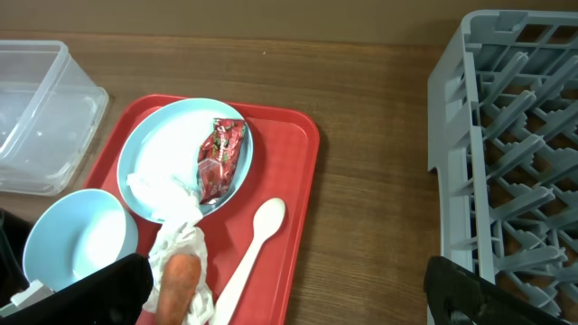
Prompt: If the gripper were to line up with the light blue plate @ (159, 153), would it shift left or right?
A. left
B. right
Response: A

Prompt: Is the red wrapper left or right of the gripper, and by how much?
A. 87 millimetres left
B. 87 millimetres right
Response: A

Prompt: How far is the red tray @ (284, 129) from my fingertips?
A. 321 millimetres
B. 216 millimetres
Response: A

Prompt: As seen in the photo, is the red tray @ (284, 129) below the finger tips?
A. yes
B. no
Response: B

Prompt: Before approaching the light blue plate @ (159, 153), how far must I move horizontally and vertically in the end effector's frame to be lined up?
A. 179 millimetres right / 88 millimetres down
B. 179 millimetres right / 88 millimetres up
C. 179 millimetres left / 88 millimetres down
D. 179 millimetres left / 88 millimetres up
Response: C

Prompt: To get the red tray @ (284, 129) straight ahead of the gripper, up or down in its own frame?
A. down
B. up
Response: A

